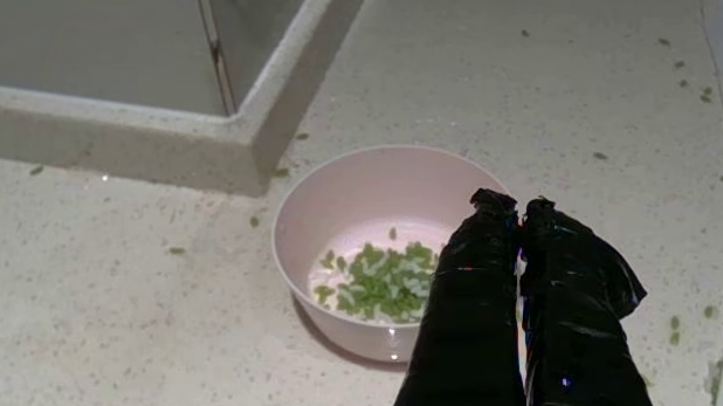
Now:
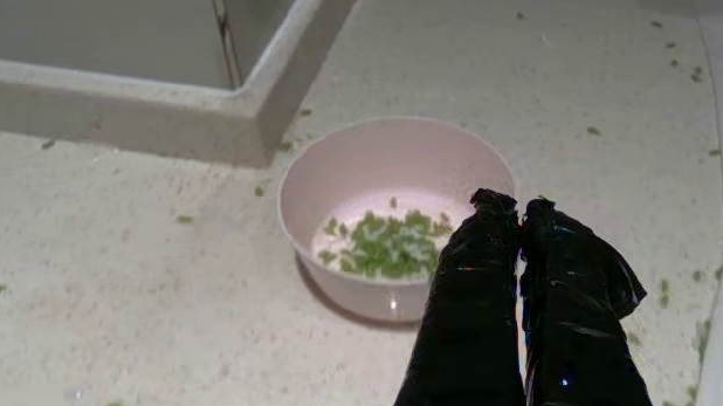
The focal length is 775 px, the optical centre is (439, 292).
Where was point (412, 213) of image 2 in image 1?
[412, 245]
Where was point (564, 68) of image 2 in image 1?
[569, 89]
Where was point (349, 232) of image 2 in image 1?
[347, 265]
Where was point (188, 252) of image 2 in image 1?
[180, 286]
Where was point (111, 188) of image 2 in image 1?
[101, 218]
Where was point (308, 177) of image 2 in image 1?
[304, 207]
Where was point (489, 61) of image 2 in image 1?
[492, 81]
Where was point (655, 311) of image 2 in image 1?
[665, 349]
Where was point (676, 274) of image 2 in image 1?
[687, 309]
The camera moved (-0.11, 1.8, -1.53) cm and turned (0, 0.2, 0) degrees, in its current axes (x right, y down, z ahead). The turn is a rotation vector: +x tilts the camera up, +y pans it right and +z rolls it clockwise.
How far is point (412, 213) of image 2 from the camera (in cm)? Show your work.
Same point in image 1: (412, 245)
Lens distortion: small
With the camera's turn undone = (412, 245) rotated by (0, -0.2, 0) degrees = (409, 245)
Parallax in y = 245 - 213 = 32 px
Pixels from centre = 245 - 292 = -47 px
Depth = (focal length * move down - pixels from centre * move ahead) / parallax = (775 * 1.8 - (-47) * (-1.53)) / 32 = (1395 - 71.91) / 32 = 1323.09 / 32 = 41.3 cm
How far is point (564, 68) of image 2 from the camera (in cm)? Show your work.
Same point in image 1: (569, 89)
Lens distortion: small
With the camera's turn undone = (569, 89) rotated by (0, -0.2, 0) degrees = (566, 89)
Parallax in y = 89 - 68 = 21 px
Pixels from centre = 89 - 292 = -203 px
Depth = (focal length * move down - pixels from centre * move ahead) / parallax = (775 * 1.8 - (-203) * (-1.53)) / 21 = (1395 - 310.59) / 21 = 1084.41 / 21 = 51.6 cm
